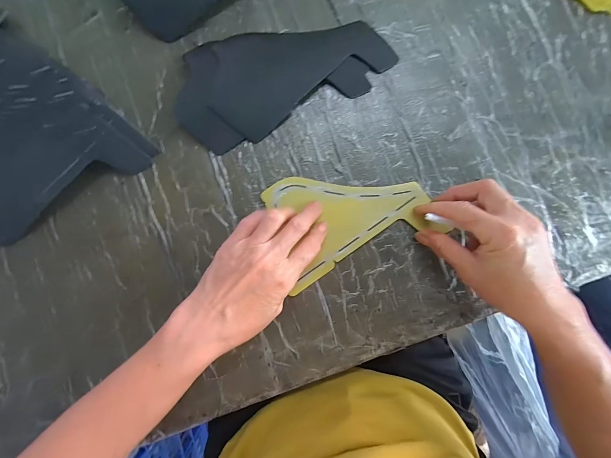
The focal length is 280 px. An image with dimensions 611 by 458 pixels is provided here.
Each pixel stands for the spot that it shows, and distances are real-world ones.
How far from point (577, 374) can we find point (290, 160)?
304 mm

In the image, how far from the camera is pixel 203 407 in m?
0.28

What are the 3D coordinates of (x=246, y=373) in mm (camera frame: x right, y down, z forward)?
(-60, 147, 283)

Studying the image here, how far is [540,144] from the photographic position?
286 millimetres

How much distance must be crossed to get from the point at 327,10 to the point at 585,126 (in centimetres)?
29.2

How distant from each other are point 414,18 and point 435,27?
0.077 ft

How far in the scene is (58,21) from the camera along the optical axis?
30.1cm

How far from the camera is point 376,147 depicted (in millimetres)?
294

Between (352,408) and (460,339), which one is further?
(460,339)

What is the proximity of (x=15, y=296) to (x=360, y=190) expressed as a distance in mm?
376

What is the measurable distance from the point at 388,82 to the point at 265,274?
0.24 m

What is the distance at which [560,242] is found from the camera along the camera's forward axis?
0.28 meters

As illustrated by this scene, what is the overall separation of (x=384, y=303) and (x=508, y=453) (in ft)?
1.54

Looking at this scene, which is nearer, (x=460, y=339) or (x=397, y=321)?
(x=397, y=321)

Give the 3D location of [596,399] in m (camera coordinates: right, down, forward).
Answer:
(0.225, 0.132, 0.216)

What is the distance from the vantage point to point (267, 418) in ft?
1.05

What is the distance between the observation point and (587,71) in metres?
0.28

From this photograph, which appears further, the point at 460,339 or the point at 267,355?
the point at 460,339

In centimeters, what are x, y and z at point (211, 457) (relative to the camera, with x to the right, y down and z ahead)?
(-11.5, 28.1, 34.2)

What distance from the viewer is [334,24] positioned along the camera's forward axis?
0.30m

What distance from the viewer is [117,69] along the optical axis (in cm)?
29.8
